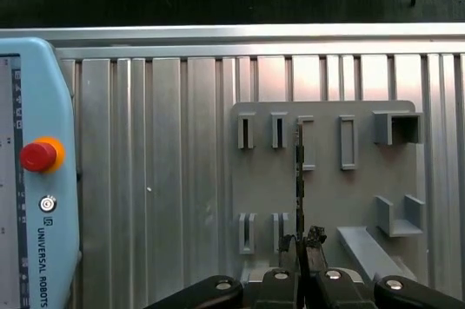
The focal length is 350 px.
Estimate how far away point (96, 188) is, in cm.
38.0
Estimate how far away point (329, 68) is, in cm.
39.5
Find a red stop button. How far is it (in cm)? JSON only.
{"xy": [37, 155], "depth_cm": 32.8}
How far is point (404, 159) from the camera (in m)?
0.39
